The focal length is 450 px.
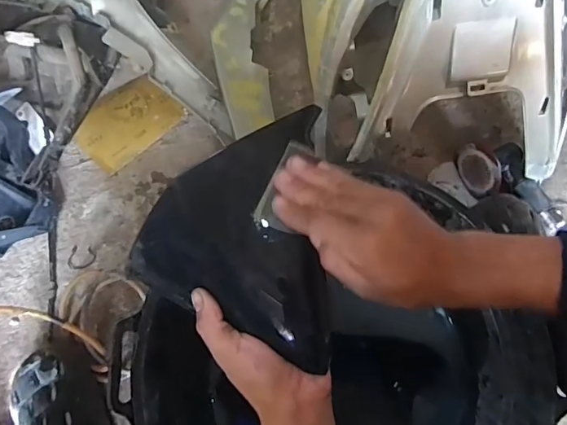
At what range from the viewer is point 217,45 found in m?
0.812

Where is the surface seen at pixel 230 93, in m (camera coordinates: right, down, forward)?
(-0.090, -0.208, 0.798)

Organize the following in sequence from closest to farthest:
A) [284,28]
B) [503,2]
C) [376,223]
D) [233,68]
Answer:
[376,223] < [503,2] < [233,68] < [284,28]

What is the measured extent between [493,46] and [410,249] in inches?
12.66

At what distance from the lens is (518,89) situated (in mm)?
538

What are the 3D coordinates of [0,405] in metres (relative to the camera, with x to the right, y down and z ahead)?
(-0.420, 0.287, 0.711)

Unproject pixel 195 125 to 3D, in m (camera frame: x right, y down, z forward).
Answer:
(-0.163, -0.163, 0.868)

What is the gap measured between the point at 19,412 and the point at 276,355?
502 mm

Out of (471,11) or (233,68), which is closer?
(471,11)

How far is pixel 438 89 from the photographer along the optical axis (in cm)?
53.0

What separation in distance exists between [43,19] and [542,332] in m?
0.793

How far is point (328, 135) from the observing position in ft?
2.129

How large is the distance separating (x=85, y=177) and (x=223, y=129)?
0.876 ft

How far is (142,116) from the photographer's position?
2.849ft

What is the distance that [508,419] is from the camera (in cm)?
49.1

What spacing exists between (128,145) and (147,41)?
0.186m

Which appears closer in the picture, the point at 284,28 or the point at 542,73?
the point at 542,73

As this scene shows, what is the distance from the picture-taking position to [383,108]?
0.557 m

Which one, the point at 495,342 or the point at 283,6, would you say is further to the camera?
the point at 283,6

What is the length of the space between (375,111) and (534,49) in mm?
194

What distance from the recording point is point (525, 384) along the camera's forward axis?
47.9cm

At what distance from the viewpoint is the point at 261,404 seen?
13.23 inches

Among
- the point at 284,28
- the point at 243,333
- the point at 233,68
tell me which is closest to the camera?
the point at 243,333
